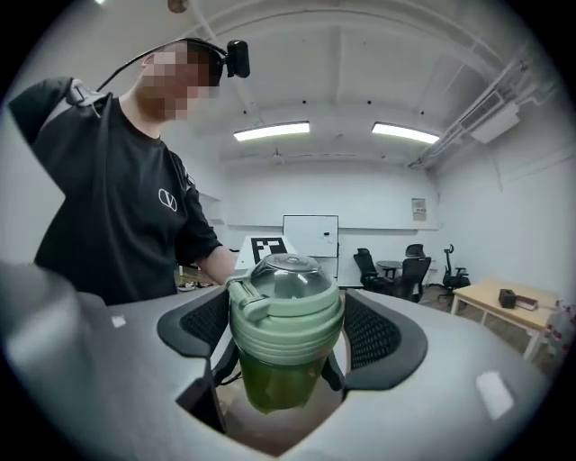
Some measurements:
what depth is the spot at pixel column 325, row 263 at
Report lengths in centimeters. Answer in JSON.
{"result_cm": 297.7}
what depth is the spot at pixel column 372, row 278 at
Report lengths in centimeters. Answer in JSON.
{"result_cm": 244.1}
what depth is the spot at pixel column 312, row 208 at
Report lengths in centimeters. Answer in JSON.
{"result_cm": 324.3}
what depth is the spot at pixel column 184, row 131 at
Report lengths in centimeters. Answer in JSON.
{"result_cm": 222.9}
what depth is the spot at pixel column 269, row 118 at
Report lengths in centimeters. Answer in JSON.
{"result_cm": 222.1}
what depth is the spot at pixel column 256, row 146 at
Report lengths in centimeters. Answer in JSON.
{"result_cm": 302.7}
